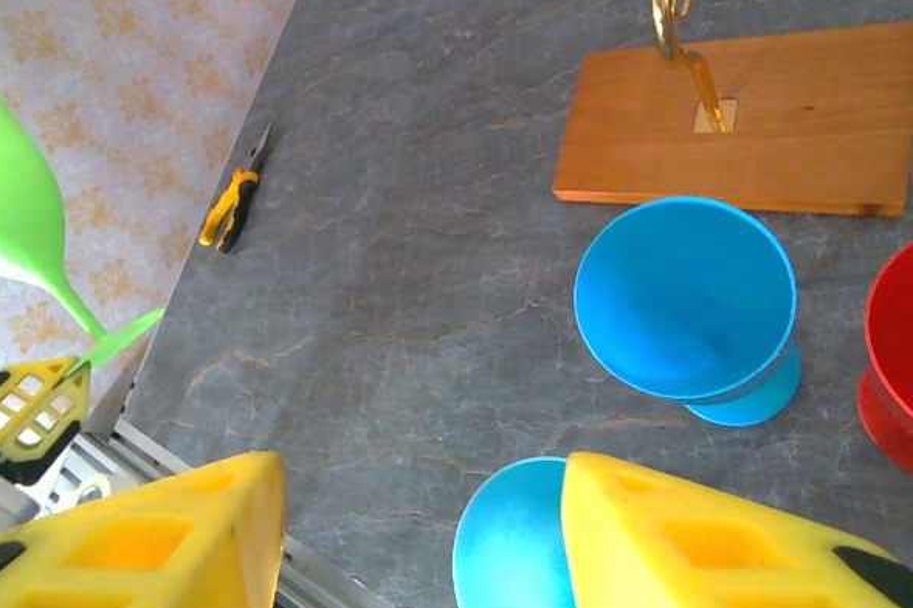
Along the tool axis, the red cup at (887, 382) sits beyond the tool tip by 102 millimetres.
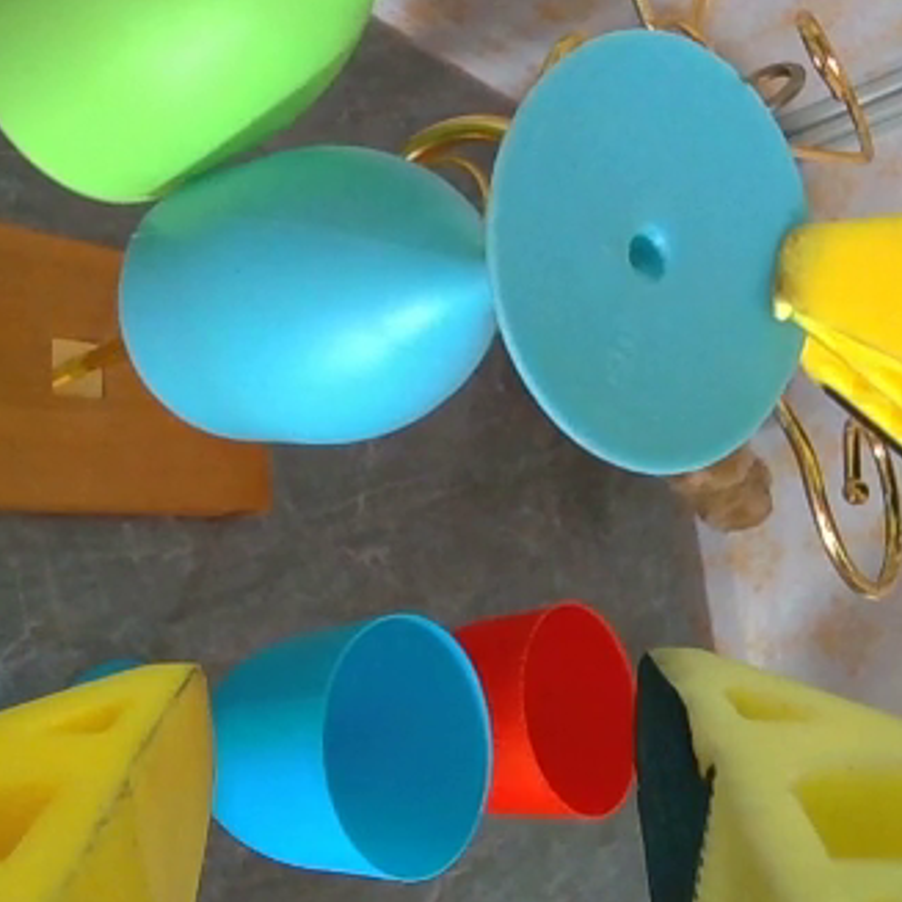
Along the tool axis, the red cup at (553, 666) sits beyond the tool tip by 279 millimetres.
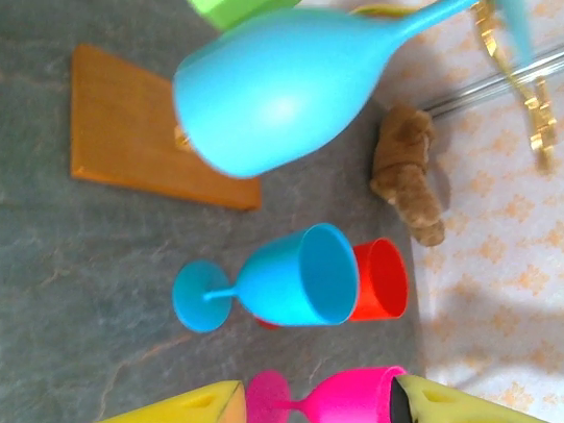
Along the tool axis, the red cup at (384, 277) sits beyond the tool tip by 320 millimetres.
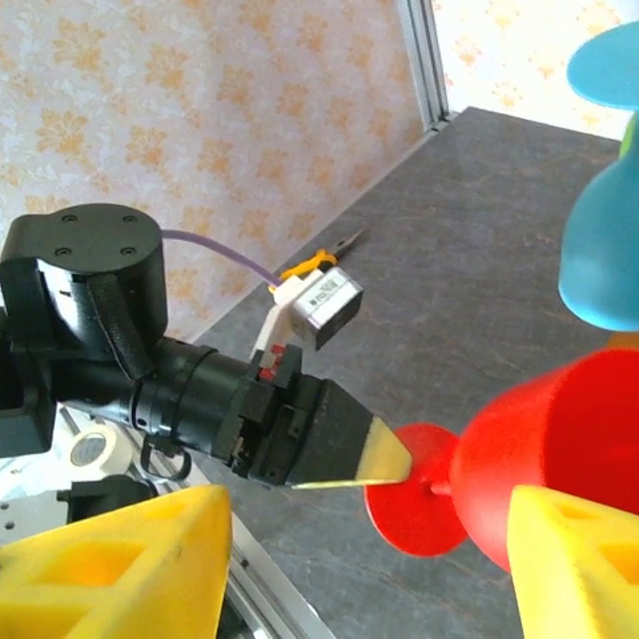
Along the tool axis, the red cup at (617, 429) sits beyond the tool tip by 84 millimetres.
